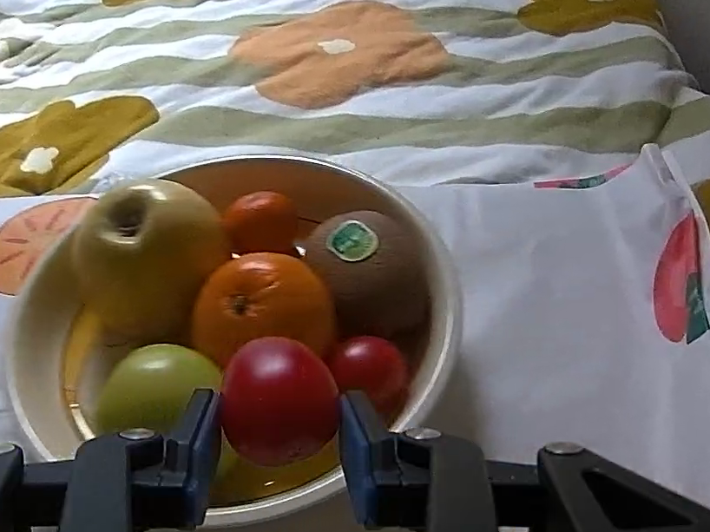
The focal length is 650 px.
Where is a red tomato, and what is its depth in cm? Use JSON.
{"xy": [277, 386], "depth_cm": 13.9}
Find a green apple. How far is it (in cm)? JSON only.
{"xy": [147, 246], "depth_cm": 27.0}
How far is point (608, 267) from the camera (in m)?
0.295
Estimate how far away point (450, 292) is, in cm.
26.1
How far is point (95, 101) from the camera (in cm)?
84.3
